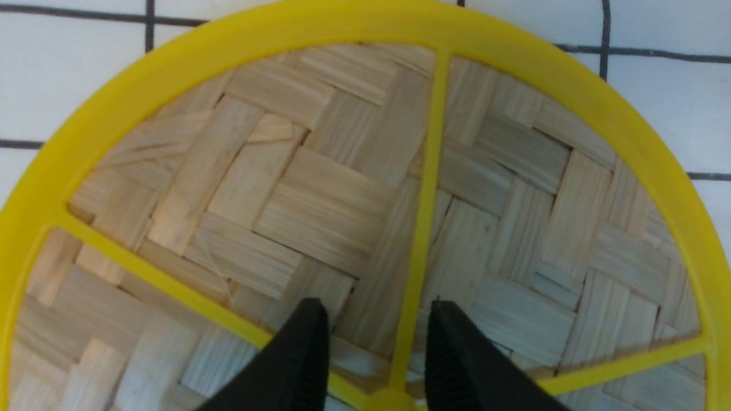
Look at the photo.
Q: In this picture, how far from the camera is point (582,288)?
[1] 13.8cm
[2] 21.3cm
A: 1
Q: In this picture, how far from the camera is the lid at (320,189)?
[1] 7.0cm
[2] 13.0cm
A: 2
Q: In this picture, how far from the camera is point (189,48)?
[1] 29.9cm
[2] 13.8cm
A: 2
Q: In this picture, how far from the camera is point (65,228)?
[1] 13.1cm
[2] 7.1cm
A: 1
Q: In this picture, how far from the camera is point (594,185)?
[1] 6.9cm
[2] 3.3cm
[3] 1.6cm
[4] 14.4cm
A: 4
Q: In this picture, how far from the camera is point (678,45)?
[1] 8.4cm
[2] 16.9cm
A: 2
